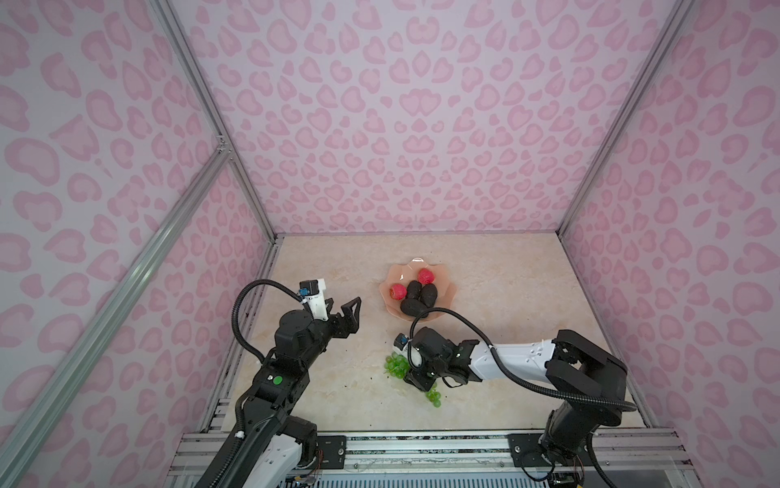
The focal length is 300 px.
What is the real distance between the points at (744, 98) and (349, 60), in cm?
87.4
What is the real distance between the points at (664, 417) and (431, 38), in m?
1.163
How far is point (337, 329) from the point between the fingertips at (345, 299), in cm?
10.6
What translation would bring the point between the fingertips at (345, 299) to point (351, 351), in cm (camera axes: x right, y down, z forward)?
-1.3, 17.9, 16.8
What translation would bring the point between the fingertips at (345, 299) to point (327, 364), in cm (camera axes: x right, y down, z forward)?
-7.8, 20.8, 13.8
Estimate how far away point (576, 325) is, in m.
0.979
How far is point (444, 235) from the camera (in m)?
1.233
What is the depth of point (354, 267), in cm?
113.1
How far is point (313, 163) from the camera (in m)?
1.030
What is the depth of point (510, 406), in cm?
82.5
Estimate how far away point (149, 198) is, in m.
0.692
